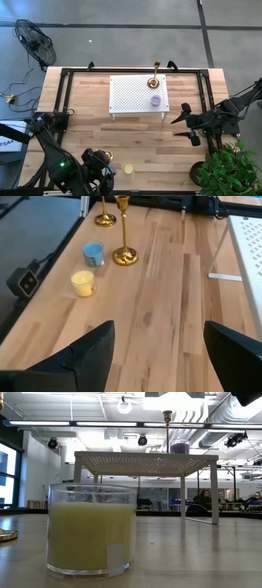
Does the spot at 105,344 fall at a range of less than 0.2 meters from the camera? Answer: Yes
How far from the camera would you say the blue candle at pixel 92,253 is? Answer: Roughly 0.464 meters
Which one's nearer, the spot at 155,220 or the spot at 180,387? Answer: The spot at 180,387
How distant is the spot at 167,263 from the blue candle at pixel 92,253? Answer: Roughly 0.187 meters
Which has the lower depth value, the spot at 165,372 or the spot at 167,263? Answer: The spot at 165,372
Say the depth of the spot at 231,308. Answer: Roughly 0.401 meters
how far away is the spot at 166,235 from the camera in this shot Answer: Roughly 0.568 meters
